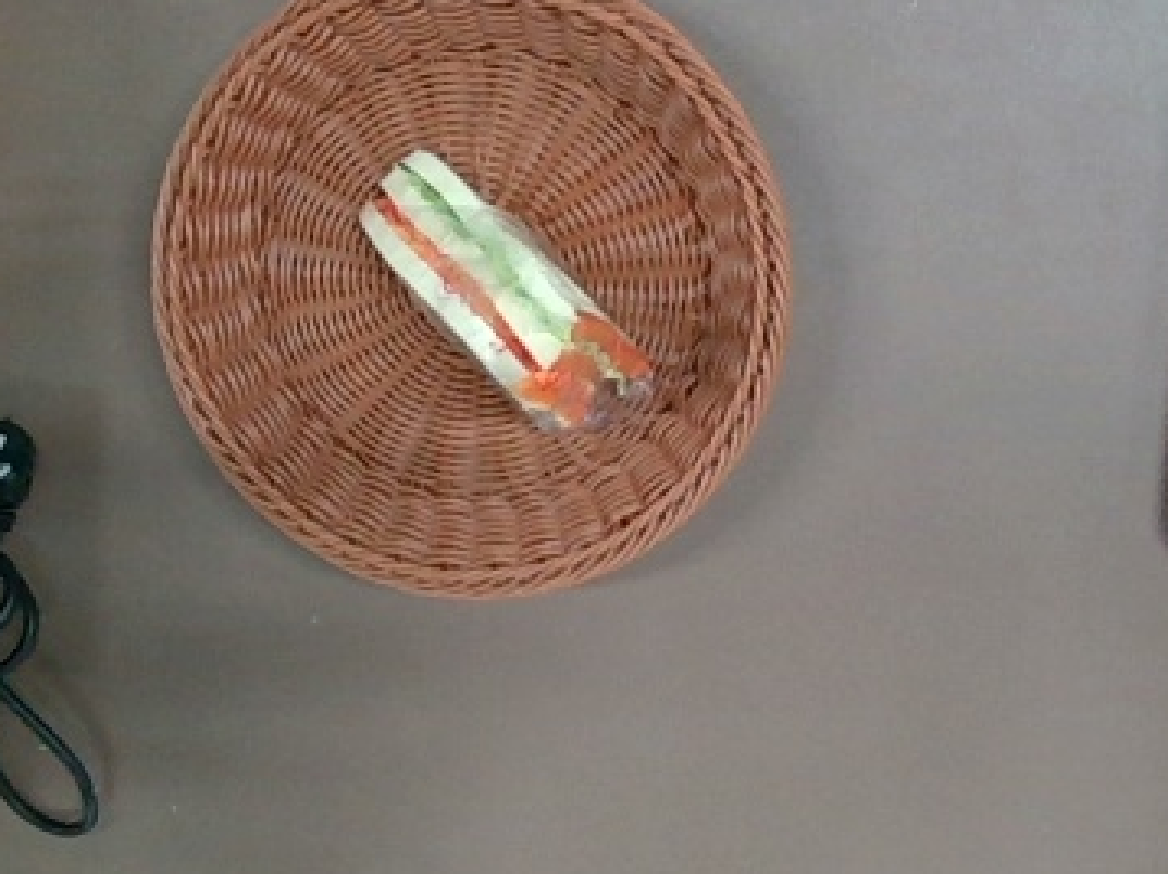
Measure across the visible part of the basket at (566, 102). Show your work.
Real size ≈ 28.9 cm
Opposite edges: (154, 275), (787, 275)
Size in the image = 787 - 154 = 633 px
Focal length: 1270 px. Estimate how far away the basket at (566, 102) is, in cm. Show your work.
Depth = focal length × real size / size in the image = 1270 × 28.9 / 633 = 58.0 cm
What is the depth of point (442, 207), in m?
0.557
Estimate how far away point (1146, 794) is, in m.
0.665
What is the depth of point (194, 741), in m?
0.675
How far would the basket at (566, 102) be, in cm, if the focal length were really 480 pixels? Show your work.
Depth = focal length × real size / size in the image = 480 × 28.9 / 633 = 21.9 cm
